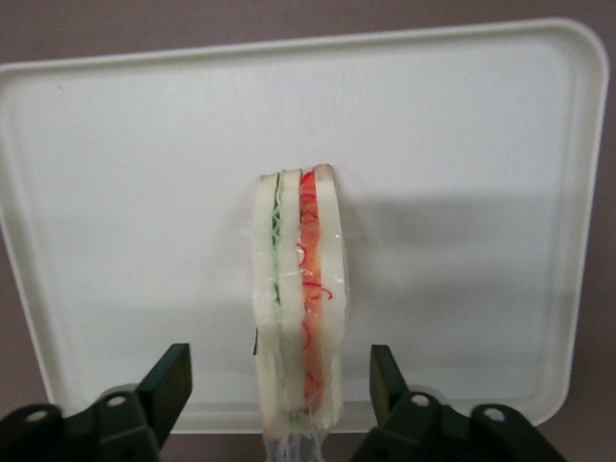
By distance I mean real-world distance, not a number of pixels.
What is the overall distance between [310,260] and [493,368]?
0.17 meters

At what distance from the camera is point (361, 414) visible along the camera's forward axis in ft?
0.92

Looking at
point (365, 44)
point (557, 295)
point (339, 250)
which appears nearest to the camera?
point (339, 250)

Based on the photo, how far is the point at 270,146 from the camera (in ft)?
0.78

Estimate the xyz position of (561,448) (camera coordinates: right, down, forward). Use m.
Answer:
(0.188, 0.159, 0.278)

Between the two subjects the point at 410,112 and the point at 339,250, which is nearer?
the point at 339,250

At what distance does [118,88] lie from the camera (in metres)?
0.23

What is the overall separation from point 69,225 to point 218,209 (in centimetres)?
10.7

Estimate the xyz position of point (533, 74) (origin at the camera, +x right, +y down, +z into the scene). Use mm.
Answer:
(131, -95, 217)

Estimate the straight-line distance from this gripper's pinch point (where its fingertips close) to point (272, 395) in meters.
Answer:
0.03

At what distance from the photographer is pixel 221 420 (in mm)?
289

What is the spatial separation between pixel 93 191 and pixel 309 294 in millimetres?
173

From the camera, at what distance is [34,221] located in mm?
258

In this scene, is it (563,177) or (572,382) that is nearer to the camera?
(563,177)

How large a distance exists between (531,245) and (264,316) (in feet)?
0.59

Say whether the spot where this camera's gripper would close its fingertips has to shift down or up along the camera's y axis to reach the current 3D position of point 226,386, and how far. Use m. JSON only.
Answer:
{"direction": "down", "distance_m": 0.061}

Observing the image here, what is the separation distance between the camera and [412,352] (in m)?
0.27

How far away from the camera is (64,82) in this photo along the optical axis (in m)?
0.23

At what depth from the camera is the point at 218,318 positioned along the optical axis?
0.880ft

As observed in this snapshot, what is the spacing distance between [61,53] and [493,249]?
301mm

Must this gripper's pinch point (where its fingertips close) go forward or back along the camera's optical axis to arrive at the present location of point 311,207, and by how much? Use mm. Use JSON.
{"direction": "forward", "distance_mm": 41}

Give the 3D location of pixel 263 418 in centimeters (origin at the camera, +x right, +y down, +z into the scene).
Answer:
(-2.3, 8.9, 18.2)

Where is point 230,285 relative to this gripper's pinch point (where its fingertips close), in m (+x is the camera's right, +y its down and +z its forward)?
(-0.044, -0.018, 0.098)

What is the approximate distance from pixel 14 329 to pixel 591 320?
1.369 ft

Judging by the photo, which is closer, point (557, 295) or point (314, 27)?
point (314, 27)

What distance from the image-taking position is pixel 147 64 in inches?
8.99

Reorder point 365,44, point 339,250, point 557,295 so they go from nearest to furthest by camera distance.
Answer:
1. point 339,250
2. point 365,44
3. point 557,295
